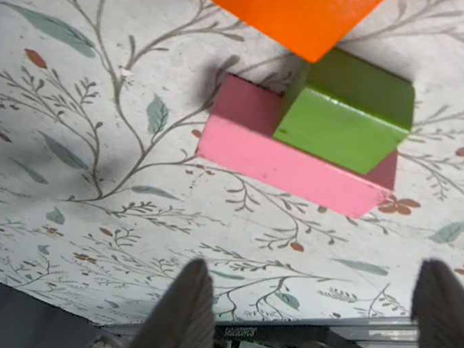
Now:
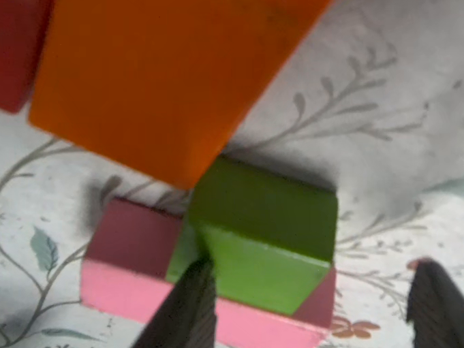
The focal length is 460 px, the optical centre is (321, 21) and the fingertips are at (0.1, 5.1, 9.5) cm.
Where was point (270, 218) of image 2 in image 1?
[365, 95]
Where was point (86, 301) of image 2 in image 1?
[199, 151]
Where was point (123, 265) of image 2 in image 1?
[240, 123]
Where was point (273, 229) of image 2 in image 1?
[369, 102]
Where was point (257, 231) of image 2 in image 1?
[357, 101]
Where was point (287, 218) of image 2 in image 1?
[378, 97]
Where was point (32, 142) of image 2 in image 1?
[175, 22]
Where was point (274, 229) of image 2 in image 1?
[369, 102]
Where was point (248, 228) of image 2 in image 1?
[350, 99]
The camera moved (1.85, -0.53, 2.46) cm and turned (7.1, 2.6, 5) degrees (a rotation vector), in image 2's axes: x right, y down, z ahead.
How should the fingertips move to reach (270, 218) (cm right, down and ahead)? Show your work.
In image 1: (365, 95)
Lens distortion: small
Without the rotation = (365, 95) rotated by (-7.1, -2.6, -5) degrees = (354, 151)
Shift in x = 354 - 270 = 84 px
Pixels from centre = 354 - 321 = 33 px
Depth = (focal length × move right - pixels from centre × move ahead) / shift = (460 × 1.85 - 33 × 2.46) / 84 = (851 - 81.18) / 84 = 769.82 / 84 = 9.2 cm
Right of the camera ≈ -1.0 cm
Down from the camera ≈ 3.7 cm
From the fingertips = (right, down, depth) - fingertips = (-1.0, 3.7, 9.2) - (0.1, 5.1, 9.5) = (-1.1, -1.4, -0.3) cm
If I closed now, would that point be between the fingertips? maybe
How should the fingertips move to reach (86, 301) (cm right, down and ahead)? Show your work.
In image 1: (199, 151)
Lens distortion: small
Without the rotation = (199, 151) rotated by (-7.1, -2.6, -5) degrees = (185, 229)
Shift in x = 185 - 86 = 99 px
Pixels from centre = 185 - 321 = -136 px
Depth = (focal length × move right - pixels from centre × move ahead) / shift = (460 × 1.85 - (-136) × 2.46) / 99 = (851 - (-334.56)) / 99 = 1185.56 / 99 = 12.0 cm
Right of the camera ≈ -6.1 cm
Down from the camera ≈ 6.8 cm
From the fingertips = (right, down, depth) - fingertips = (-6.1, 6.8, 12.0) - (0.1, 5.1, 9.5) = (-6.2, 1.7, 2.5) cm
If I closed now, would that point be between the fingertips? no
